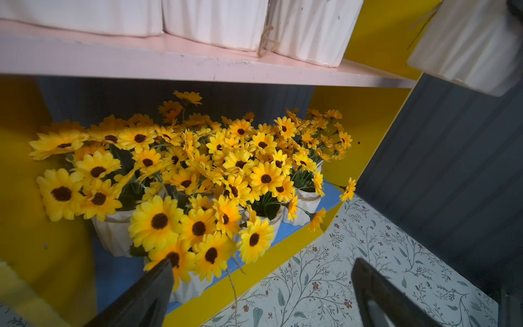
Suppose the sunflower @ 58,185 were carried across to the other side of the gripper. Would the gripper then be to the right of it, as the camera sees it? No.
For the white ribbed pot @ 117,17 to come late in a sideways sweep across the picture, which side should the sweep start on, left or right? Right.
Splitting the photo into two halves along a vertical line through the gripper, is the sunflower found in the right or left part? Left.
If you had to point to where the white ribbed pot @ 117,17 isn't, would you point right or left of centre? Right.
